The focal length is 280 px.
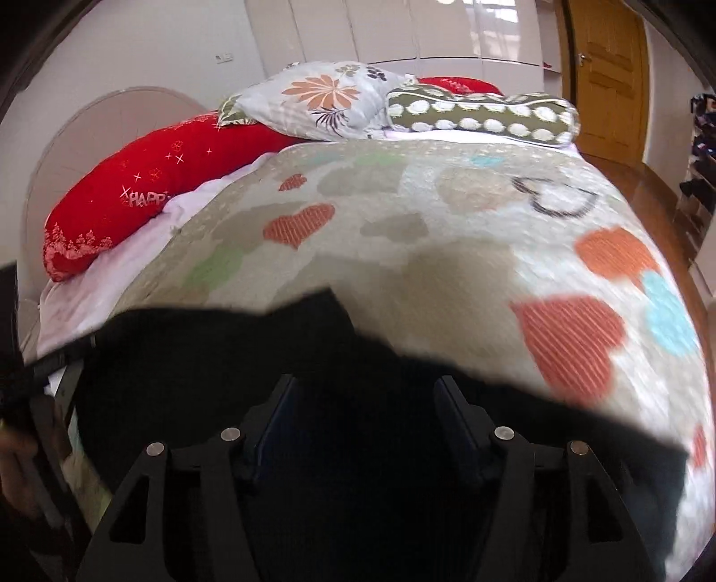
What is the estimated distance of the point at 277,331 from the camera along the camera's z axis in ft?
0.556

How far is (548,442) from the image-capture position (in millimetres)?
104

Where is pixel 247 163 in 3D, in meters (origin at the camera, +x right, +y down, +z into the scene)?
(-0.304, -0.374, 0.594)

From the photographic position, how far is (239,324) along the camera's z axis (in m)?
0.182

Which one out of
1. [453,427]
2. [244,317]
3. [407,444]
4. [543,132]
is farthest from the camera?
[543,132]

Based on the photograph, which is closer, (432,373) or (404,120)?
(432,373)

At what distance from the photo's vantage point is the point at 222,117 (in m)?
0.499

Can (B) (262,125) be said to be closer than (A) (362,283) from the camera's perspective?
No

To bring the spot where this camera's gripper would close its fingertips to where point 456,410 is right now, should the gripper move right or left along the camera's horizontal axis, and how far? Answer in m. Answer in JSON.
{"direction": "right", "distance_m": 0.031}

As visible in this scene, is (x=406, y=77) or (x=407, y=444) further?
(x=406, y=77)

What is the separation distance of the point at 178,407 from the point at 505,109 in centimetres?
63.7

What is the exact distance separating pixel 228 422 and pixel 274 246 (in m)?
0.202

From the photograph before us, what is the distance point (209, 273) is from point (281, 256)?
9.9 cm

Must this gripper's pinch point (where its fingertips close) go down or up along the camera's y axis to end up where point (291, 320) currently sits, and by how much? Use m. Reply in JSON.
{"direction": "up", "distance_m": 0.029}

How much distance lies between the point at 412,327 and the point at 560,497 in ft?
0.464

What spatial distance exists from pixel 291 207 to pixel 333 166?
109mm

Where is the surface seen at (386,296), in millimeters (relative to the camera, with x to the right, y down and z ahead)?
(16, -9, 203)

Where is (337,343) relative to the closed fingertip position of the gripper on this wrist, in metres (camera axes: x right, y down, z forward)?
(-0.016, -0.017, 0.022)

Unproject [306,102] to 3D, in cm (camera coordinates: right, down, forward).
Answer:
(-13.1, -46.1, 48.1)

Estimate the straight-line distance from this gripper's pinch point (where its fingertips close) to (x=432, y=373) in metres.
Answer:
0.034

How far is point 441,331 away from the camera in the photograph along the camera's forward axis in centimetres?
17.3

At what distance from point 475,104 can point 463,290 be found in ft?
1.514

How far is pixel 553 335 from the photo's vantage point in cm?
14.8

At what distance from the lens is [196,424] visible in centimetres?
13.9

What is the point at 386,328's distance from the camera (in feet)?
0.609

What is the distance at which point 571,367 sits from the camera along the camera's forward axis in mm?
132

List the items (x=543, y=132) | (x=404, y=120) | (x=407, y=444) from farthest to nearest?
(x=404, y=120) → (x=543, y=132) → (x=407, y=444)
